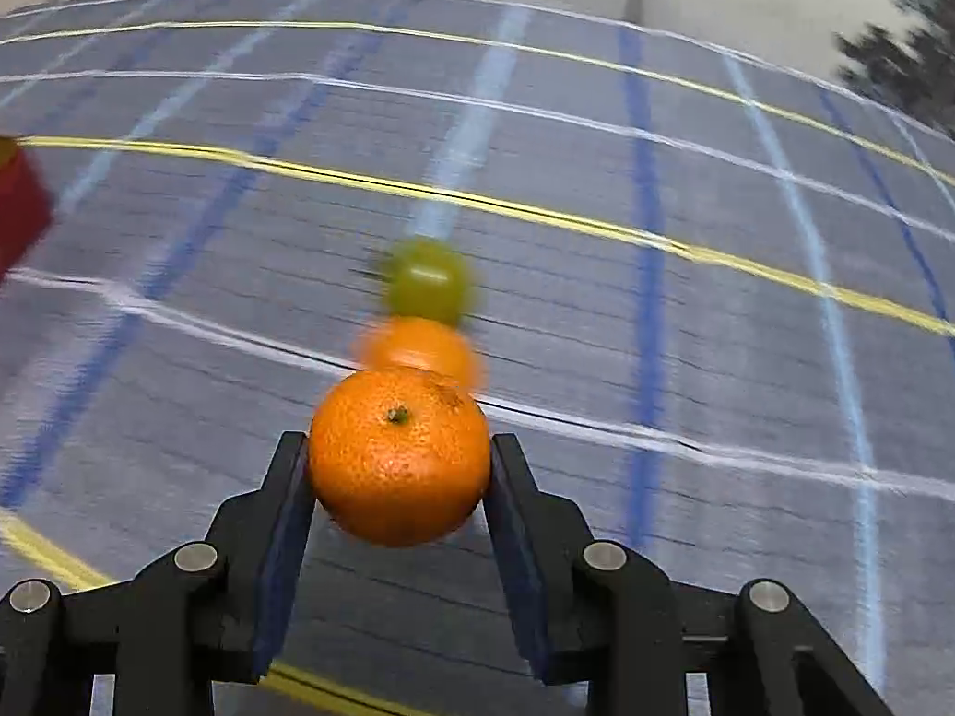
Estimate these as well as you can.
Operator: Hey, can you tell me whether the orange @ (397, 441) is closer to the camera or farther from it than the green tomato @ (428, 279)?
Robot: closer
Operator: Hey, quick question: would the orange @ (397, 441) be too wide for the gripper if the fingers open to 8 centimeters?
Robot: no
Operator: Regarding the picture, is the green tomato @ (428, 279) down or up from the orange @ (397, 441)?
Robot: up
